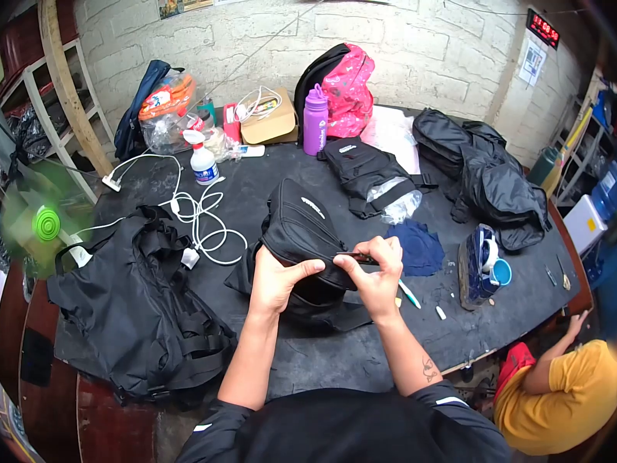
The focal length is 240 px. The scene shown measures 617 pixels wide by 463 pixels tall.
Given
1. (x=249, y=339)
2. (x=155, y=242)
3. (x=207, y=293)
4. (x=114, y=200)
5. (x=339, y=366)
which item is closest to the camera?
(x=249, y=339)

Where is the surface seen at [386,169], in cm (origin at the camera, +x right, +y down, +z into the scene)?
(23.2, -18.3, 66.4)

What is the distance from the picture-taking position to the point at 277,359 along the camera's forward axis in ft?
1.435

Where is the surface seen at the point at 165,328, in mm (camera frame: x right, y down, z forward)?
(-206, 141, 278)

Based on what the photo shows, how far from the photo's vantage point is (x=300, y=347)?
17.87 inches

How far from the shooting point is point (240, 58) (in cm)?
87.6

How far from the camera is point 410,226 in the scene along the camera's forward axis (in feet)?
2.087

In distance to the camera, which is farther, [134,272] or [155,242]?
[155,242]

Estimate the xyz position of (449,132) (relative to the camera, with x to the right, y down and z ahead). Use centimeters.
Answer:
(53.2, -36.7, 71.8)

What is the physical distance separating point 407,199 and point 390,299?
45.8 cm

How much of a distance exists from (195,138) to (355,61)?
55.9cm

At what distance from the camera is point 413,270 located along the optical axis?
22.24 inches

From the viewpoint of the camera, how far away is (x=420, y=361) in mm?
307

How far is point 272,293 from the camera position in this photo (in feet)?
0.938

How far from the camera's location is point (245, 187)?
0.707m

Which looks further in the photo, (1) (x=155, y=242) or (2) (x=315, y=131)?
(2) (x=315, y=131)

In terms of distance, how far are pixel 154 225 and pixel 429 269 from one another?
25.92 inches

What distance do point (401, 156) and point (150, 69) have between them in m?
1.018

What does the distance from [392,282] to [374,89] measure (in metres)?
1.132

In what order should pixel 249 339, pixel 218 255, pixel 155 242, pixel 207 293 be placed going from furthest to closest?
pixel 218 255 → pixel 207 293 → pixel 155 242 → pixel 249 339

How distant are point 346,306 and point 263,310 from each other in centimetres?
27.9

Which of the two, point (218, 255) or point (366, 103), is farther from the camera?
point (366, 103)

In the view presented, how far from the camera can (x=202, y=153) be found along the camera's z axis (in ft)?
2.103
